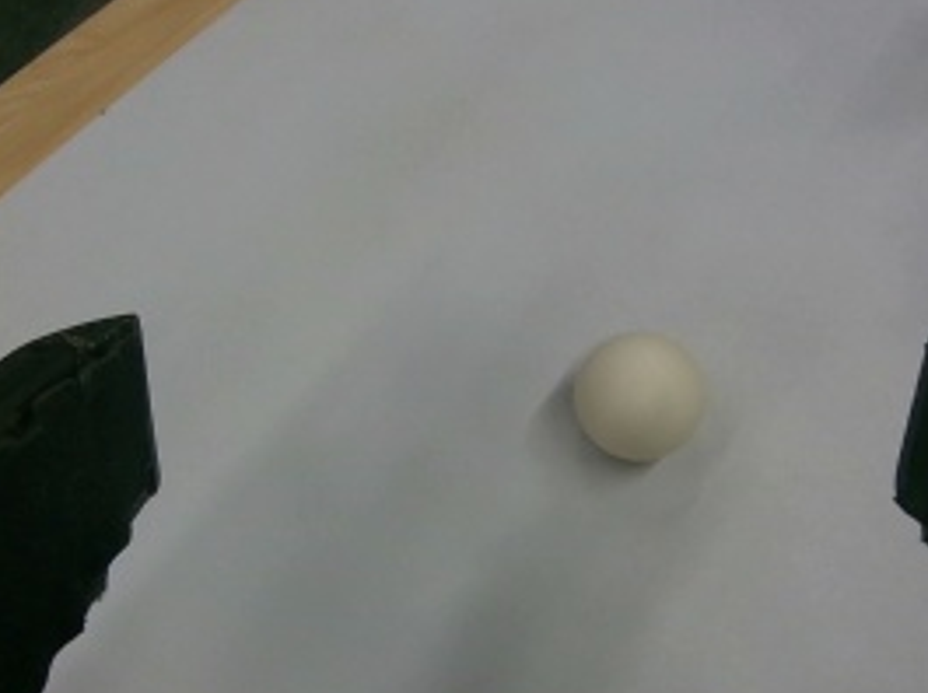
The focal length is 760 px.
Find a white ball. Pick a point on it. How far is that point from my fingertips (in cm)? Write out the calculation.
Where the fingertips would meet: pixel (520, 369), depth: about 11.4 cm
White ball: pixel (639, 379), depth: about 22.4 cm
Ahead = object depth - fingertip depth = 22.4 - 11.4 = 11.0 cm
Right of the fingertips: about 4.4 cm
Down from the fingertips: about 1.0 cm
Straight-line distance = sqrt(ahead^2 + right^2 + down^2) = sqrt(11.0^2 + 4.4^2 + 1.0^2) = 11.9 cm
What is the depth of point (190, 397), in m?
0.278
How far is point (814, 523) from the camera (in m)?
0.233
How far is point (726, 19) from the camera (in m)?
0.353
